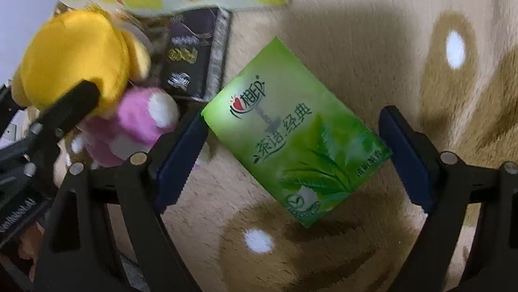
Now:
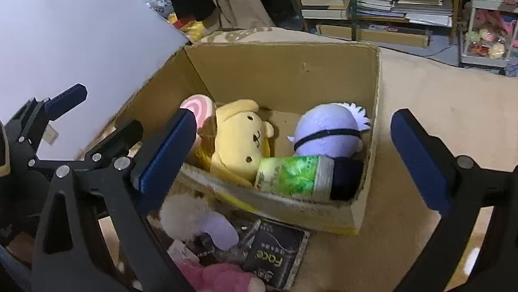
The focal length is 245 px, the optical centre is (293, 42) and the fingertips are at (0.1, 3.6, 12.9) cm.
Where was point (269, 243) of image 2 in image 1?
[180, 35]
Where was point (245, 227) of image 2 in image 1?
[157, 35]
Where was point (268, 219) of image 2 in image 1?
[179, 10]
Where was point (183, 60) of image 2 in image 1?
out of view
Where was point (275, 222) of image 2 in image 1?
[186, 9]
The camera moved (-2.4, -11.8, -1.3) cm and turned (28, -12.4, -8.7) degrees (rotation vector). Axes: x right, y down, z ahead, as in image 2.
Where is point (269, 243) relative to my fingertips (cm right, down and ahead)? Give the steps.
In image 1: (180, 35)
Lens distortion: too large to triangulate
Estimated depth ≈ 16.1 cm
Right of the camera ≈ -2.1 cm
Down from the camera ≈ 17.9 cm
Offset = (right, down, depth) − fingertips = (-2.1, 17.9, 16.1) − (0.1, 3.6, 12.9) = (-2.2, 14.3, 3.2) cm
Between the fingers? no
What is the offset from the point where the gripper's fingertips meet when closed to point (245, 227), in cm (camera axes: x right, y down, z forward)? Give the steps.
In image 1: (157, 35)
Lens distortion: too large to triangulate
Estimated depth ≈ 18.9 cm
Right of the camera ≈ -4.8 cm
Down from the camera ≈ 18.6 cm
Offset = (right, down, depth) − fingertips = (-4.8, 18.6, 18.9) − (0.1, 3.6, 12.9) = (-4.9, 15.0, 6.0) cm
Between the fingers? no
